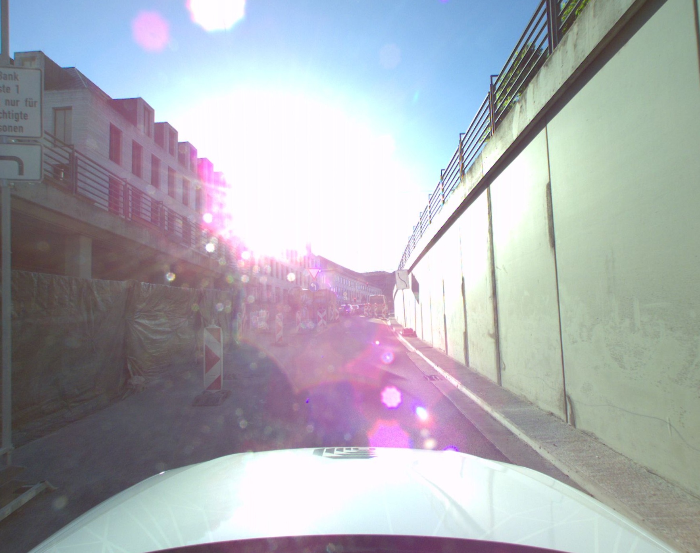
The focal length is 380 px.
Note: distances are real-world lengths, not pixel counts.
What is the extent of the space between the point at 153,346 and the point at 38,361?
10.1 ft

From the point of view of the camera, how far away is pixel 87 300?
5591 mm

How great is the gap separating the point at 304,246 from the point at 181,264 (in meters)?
63.6

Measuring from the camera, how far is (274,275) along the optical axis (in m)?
60.1

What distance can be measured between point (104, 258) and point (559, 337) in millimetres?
13384

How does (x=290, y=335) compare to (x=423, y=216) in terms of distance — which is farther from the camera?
(x=290, y=335)

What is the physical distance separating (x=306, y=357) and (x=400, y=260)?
48.3 feet

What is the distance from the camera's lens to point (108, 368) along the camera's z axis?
6.20 meters

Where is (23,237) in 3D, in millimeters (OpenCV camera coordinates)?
(-8246, -952, 9567)

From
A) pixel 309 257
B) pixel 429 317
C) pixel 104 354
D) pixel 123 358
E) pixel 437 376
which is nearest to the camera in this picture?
pixel 104 354

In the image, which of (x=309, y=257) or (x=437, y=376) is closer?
(x=437, y=376)

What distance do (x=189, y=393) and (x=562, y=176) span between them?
637 cm

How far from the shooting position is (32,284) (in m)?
4.55

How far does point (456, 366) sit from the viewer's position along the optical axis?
27.6 feet

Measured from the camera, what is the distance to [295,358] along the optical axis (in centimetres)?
1078

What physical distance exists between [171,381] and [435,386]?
5173mm

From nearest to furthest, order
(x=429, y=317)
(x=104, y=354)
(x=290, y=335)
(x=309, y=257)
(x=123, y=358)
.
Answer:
1. (x=104, y=354)
2. (x=123, y=358)
3. (x=429, y=317)
4. (x=290, y=335)
5. (x=309, y=257)

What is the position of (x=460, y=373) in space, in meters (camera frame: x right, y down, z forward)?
(2.20, 1.92, 7.61)

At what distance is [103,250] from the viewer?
11.5 meters

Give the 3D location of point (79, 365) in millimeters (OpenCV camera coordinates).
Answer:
(-3983, 1294, 5498)

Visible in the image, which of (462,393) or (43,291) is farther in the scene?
(462,393)

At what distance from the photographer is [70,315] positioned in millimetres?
5229

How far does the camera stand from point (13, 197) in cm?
694
